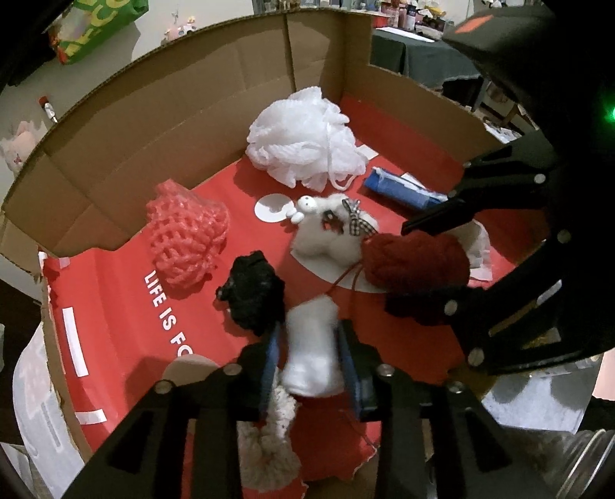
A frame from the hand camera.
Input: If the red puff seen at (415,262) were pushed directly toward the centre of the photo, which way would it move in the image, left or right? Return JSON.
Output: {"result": "left"}
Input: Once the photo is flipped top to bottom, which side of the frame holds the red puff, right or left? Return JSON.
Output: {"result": "right"}
